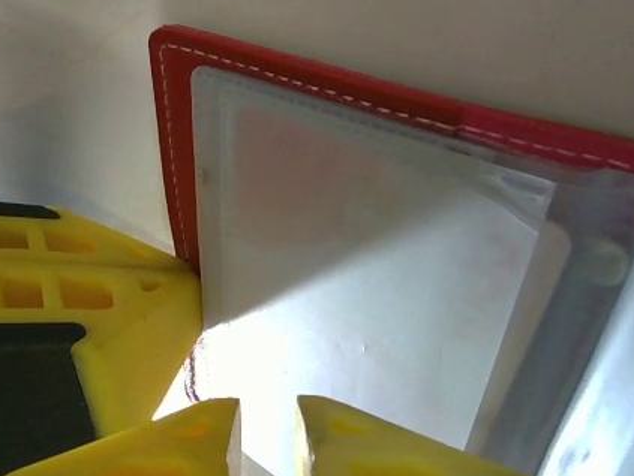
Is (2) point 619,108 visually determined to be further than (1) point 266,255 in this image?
No

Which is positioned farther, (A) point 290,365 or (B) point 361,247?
(A) point 290,365

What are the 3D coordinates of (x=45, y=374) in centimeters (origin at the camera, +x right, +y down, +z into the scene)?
(-4.6, 2.3, 9.6)

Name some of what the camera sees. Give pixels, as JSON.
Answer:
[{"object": "clear sleeves", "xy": [384, 232]}]

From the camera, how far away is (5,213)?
124 mm

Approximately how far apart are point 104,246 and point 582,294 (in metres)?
0.09

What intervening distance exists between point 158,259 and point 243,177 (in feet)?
0.12

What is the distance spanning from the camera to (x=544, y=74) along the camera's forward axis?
0.07 meters

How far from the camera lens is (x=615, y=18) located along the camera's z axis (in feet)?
0.23

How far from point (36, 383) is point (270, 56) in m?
0.07

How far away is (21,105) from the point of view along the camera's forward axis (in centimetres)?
15.0

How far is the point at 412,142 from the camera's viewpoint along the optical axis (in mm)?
83

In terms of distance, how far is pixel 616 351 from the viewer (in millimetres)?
79

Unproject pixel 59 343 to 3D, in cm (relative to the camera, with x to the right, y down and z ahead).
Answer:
(-4.3, 1.8, 9.5)

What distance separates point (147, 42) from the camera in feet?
0.37

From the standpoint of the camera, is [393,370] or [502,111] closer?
[502,111]

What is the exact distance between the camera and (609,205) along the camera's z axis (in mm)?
73
